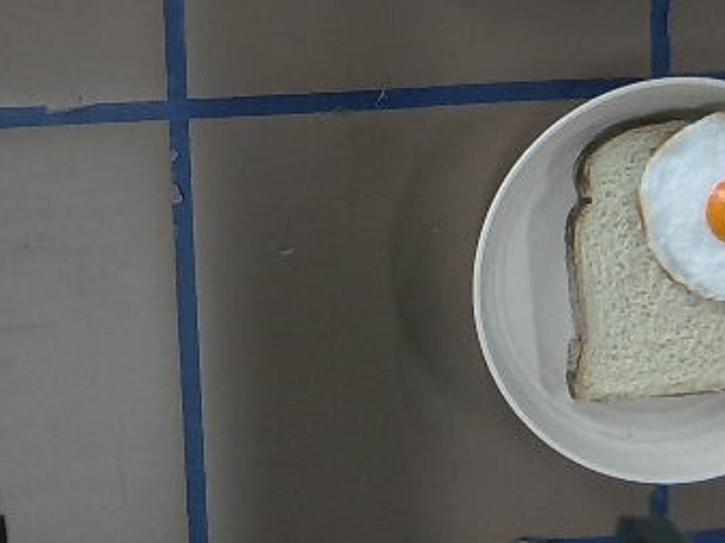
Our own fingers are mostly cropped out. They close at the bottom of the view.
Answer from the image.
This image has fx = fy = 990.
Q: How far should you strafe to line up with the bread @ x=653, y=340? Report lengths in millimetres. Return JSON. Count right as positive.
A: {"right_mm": 194}
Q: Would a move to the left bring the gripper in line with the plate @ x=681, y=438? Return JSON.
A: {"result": false}
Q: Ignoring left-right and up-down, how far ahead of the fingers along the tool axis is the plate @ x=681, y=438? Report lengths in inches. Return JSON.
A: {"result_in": 13.1}
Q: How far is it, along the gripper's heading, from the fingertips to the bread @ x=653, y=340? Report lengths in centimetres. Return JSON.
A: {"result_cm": 32.5}
